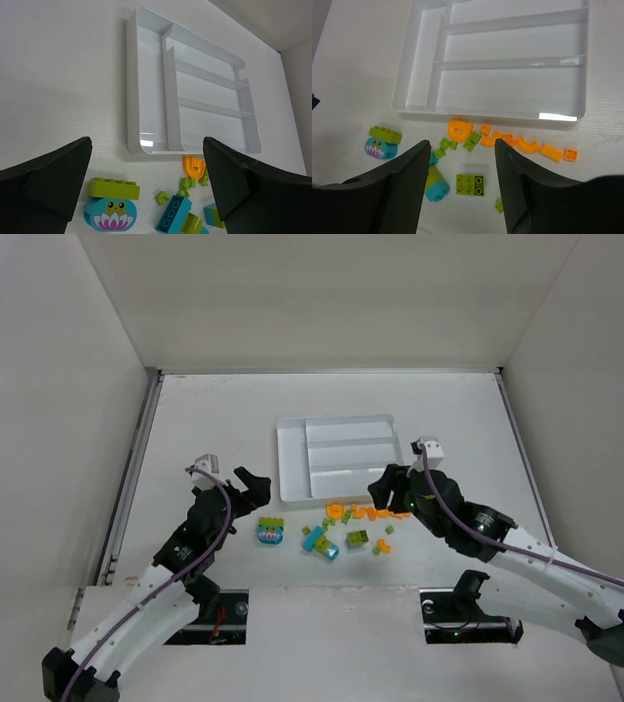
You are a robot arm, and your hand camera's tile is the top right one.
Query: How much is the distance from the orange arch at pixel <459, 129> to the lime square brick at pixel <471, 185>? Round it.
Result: 0.11 metres
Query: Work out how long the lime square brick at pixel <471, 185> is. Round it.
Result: 0.05 metres
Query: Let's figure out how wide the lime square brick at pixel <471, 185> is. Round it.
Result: 0.03 metres
